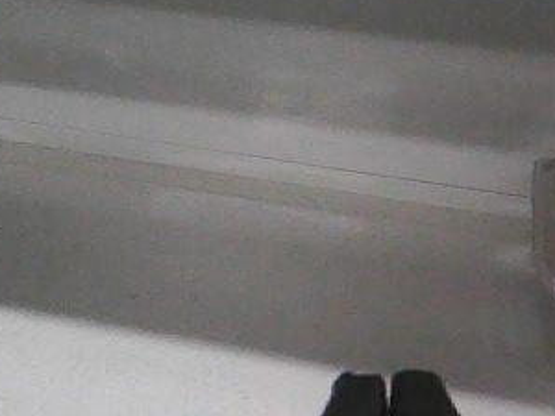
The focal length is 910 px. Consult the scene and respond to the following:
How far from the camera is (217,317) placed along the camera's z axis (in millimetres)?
551

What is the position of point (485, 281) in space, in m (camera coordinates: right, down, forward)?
(0.131, 0.047, 0.567)

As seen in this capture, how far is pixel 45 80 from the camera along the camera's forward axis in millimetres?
736

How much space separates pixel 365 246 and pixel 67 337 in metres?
0.20

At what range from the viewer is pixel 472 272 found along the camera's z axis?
22.69 inches

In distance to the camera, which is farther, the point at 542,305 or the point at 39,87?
the point at 39,87

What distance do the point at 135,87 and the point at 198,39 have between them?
70mm

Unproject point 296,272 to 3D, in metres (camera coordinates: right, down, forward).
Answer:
(0.013, 0.042, 0.589)

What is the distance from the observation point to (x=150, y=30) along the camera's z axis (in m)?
0.68

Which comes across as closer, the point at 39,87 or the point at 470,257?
the point at 470,257

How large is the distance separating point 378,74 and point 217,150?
147mm

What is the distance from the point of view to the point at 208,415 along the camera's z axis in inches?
18.68

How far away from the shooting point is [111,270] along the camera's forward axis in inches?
23.66

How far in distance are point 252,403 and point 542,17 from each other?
30.4 centimetres

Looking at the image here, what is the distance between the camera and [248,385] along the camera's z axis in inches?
19.41

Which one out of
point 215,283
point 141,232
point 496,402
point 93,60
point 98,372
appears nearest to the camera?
point 496,402

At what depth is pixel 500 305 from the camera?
0.54 meters

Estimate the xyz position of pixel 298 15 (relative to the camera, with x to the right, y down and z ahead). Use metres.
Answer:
(0.015, -0.133, 0.634)

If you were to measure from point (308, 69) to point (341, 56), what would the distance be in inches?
1.10

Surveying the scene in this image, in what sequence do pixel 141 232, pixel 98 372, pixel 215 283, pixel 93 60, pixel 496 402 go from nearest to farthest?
1. pixel 496 402
2. pixel 98 372
3. pixel 215 283
4. pixel 141 232
5. pixel 93 60

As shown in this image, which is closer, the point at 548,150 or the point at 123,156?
the point at 548,150

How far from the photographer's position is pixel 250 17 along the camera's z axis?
648mm

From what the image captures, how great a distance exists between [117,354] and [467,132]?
279 mm
